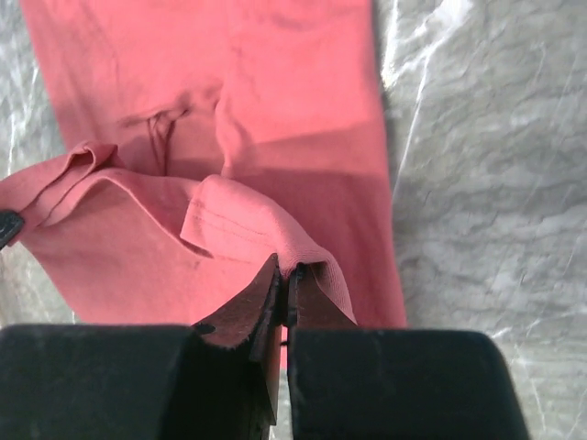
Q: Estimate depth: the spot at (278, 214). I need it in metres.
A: Approx. 0.154 m.
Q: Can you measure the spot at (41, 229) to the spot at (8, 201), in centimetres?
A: Approx. 2.9 cm.
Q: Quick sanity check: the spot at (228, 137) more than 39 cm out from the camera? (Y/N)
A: N.
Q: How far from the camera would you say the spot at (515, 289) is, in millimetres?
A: Approx. 189 mm.
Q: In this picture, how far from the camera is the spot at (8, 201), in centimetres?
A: Approx. 23.8 cm.
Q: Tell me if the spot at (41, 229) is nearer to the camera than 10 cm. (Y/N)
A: N.
